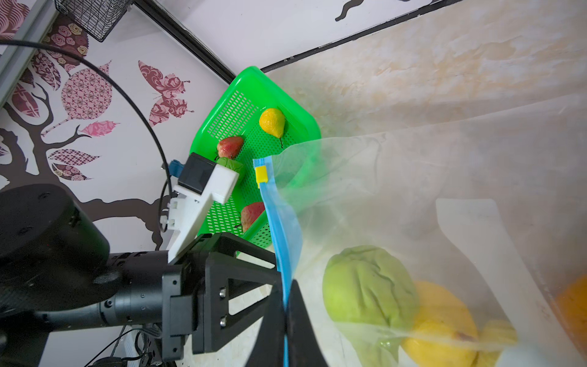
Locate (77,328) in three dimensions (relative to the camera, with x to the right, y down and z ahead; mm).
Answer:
(-165, 115, 163)

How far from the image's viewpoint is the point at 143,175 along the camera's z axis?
0.641 meters

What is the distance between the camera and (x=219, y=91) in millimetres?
772

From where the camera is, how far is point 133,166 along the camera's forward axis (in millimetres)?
621

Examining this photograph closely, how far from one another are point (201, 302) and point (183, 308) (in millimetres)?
13

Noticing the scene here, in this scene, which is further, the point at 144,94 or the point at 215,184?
the point at 144,94

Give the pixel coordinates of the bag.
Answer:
(429, 177)

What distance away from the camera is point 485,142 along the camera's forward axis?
0.728ft

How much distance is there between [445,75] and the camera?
0.275 m

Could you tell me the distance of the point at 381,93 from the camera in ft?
1.091

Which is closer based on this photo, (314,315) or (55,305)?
(55,305)

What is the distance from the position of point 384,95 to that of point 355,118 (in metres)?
0.052

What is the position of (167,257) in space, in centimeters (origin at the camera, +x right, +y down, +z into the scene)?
(-10.6, 7.0, 18.6)

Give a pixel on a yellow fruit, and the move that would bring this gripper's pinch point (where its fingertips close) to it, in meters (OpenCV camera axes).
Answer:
(271, 122), offset (-0.027, -0.152, 0.340)

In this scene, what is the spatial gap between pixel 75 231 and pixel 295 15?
1.751 ft

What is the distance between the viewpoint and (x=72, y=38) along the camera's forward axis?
0.505 metres

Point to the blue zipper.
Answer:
[279,222]

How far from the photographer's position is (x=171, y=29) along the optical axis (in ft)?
2.056

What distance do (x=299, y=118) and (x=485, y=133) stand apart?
0.227 meters

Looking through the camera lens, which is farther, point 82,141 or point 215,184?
point 82,141

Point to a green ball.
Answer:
(231, 164)
